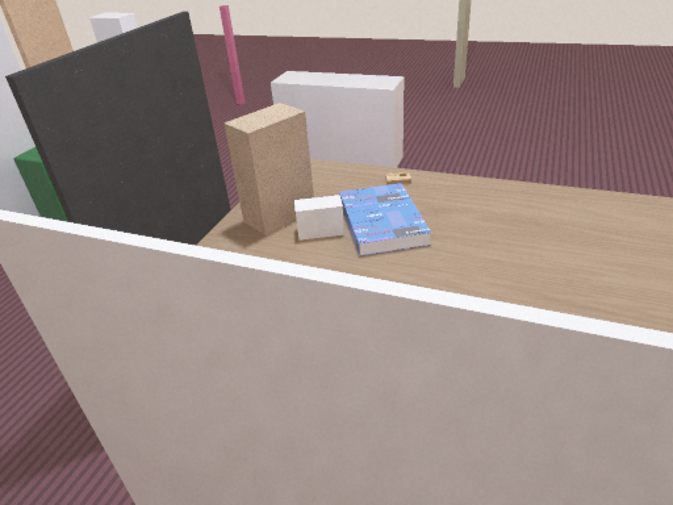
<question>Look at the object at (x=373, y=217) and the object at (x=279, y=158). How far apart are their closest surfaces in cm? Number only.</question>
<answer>6.6</answer>
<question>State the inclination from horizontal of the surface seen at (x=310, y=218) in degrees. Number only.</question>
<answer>90</answer>
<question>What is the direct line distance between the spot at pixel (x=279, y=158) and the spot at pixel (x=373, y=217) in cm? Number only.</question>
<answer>25.0</answer>
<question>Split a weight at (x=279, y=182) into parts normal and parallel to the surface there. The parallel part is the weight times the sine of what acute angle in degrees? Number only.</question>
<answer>90</answer>
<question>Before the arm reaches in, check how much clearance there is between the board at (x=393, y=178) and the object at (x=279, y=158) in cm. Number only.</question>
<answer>21.4</answer>
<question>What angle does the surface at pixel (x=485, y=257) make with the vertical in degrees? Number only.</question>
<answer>90</answer>
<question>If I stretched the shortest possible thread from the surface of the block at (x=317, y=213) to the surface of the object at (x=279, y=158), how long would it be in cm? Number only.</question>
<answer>3.2</answer>
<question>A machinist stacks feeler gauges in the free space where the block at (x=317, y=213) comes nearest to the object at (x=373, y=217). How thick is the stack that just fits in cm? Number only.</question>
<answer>1.4</answer>
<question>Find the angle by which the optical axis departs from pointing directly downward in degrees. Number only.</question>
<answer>54</answer>
